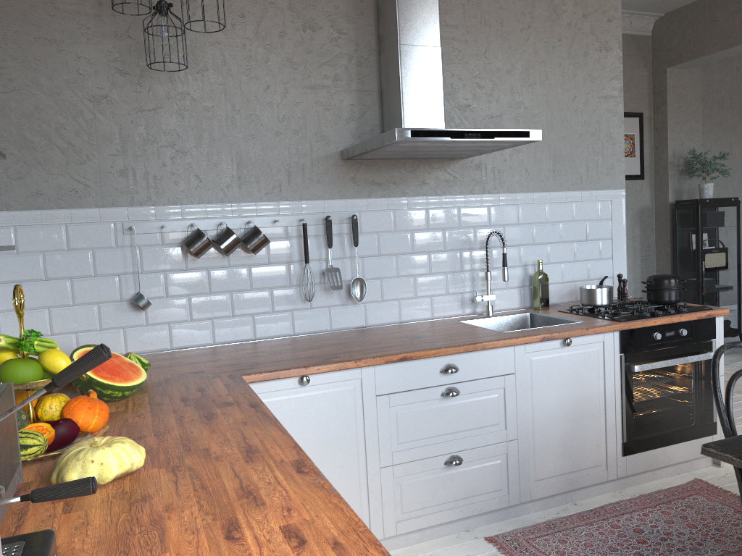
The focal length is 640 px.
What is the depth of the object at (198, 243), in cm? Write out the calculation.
Opposite edges: (188, 226), (210, 248)
Actual size: about 14.1 cm
Size in pixels = sqrt((210 - 188)^2 + (248 - 226)^2) = 31 px
Depth = focal length * actual size / size in pixels = 640 * 14.1 / 31 = 291.1 cm
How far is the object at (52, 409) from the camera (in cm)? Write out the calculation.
Opposite edges: (38, 400), (68, 400)
Actual size: about 7.8 cm
Size in pixels = 68 - 38 = 30 px
Depth = focal length * actual size / size in pixels = 640 * 7.8 / 30 = 166.4 cm
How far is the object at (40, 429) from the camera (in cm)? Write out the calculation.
Opposite edges: (27, 425), (51, 443)
Actual size: about 7.4 cm
Size in pixels = sqrt((51 - 27)^2 + (443 - 425)^2) = 30 px
Depth = focal length * actual size / size in pixels = 640 * 7.4 / 30 = 157.9 cm
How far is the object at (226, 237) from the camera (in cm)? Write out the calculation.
Opposite edges: (218, 224), (239, 245)
Actual size: about 13.8 cm
Size in pixels = sqrt((239 - 218)^2 + (245 - 224)^2) = 30 px
Depth = focal length * actual size / size in pixels = 640 * 13.8 / 30 = 294.4 cm
